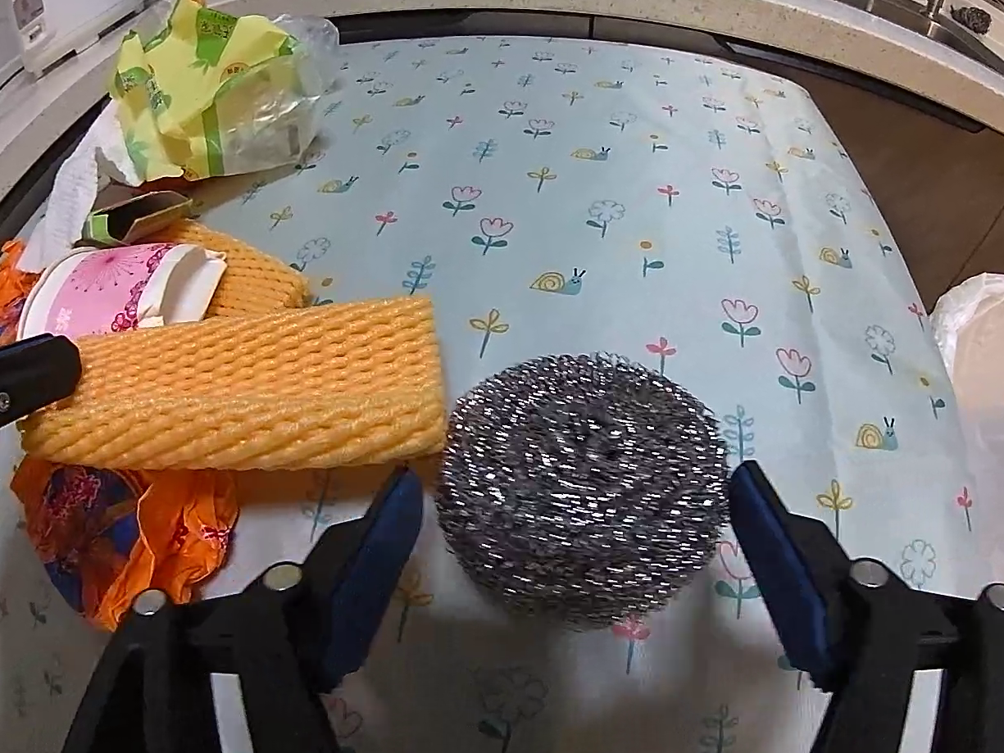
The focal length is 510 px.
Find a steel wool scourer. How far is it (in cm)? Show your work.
Location: (574, 425)
Edges: (433, 494), (724, 489)
Apparent size = √((724 - 433)² + (494 - 489)²) = 291 px
Physical size ≈ 6.9 cm
Depth = focal length × physical size / apparent size = 510 × 6.9 / 291 = 12.1 cm
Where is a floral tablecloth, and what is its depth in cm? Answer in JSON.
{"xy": [615, 204], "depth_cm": 23.3}
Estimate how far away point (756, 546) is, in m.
0.097
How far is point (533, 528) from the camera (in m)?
0.107
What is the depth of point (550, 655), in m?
0.119
